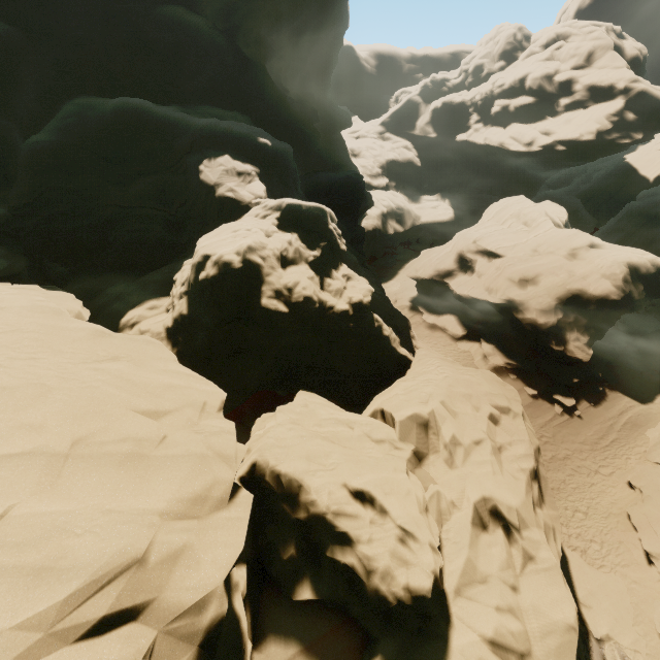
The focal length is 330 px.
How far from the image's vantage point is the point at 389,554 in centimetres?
813

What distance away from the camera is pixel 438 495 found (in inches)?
412

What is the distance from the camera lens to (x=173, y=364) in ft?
29.7

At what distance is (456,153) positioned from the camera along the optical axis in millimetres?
48062

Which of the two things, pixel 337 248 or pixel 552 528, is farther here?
pixel 337 248

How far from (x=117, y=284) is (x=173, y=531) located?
1439 cm

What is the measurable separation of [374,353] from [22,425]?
44.3 feet

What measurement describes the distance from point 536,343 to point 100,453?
2357 cm

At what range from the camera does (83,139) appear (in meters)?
19.1

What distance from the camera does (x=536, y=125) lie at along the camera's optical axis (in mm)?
37188

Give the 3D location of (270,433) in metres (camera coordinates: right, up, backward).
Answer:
(-1.67, -2.92, -9.31)

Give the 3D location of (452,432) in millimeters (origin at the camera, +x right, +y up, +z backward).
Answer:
(4429, -3719, -11961)

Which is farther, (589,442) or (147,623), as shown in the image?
(589,442)

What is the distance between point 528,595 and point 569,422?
41.1ft

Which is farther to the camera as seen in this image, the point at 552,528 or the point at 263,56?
the point at 263,56

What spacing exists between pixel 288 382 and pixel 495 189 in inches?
1657

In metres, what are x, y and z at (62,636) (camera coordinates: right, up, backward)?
(-3.75, -4.30, -4.63)

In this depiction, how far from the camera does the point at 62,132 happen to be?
18.9m

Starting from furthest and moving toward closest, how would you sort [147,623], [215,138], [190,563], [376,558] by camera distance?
[215,138], [376,558], [190,563], [147,623]

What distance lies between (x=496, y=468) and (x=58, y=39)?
114 ft

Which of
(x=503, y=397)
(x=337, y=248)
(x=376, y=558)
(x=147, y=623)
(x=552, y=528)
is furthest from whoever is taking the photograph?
(x=337, y=248)

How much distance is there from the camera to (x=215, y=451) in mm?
7512

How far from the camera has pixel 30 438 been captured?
626cm
